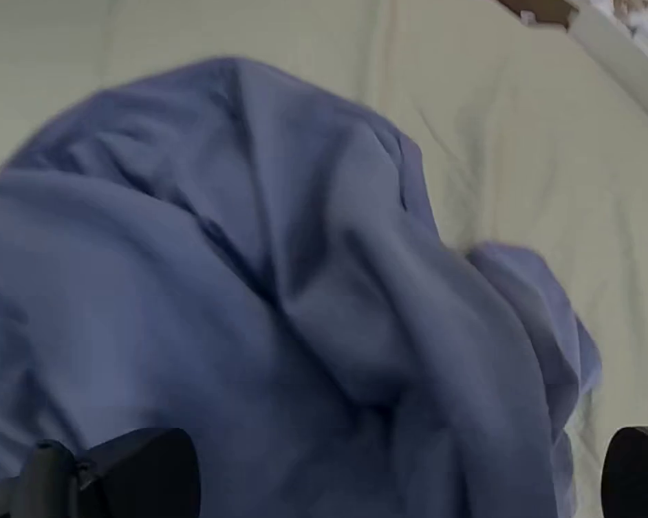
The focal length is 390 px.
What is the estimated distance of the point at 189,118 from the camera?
20.4cm

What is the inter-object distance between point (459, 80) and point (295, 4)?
161 millimetres

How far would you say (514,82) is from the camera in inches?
12.49

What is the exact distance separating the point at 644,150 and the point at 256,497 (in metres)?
0.49

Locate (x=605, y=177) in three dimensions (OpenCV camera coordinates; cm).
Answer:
(24.9, -7.5, 28.4)

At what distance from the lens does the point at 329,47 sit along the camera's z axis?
27.8 cm

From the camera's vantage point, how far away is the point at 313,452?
0.15m

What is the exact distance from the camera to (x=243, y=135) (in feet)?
0.64

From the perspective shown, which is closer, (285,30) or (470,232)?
(470,232)

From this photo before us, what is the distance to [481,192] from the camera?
0.24 metres

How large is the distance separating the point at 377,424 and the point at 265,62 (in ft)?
0.79

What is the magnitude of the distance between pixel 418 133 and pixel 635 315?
20.9 centimetres

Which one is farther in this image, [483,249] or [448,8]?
[448,8]

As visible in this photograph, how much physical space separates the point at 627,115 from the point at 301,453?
0.51 metres

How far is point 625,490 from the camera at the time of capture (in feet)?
0.20

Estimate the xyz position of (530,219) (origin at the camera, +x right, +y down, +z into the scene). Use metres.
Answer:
(0.139, -0.027, 0.239)

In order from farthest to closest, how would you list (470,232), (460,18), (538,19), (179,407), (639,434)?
(538,19)
(460,18)
(470,232)
(179,407)
(639,434)

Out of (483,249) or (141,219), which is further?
(483,249)

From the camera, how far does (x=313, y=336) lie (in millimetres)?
154

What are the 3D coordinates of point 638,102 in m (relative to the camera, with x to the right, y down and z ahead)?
(0.427, -0.223, 0.392)

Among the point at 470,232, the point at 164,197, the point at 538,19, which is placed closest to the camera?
the point at 164,197

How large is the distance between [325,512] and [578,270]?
0.22 metres

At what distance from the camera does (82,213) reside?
0.16 metres
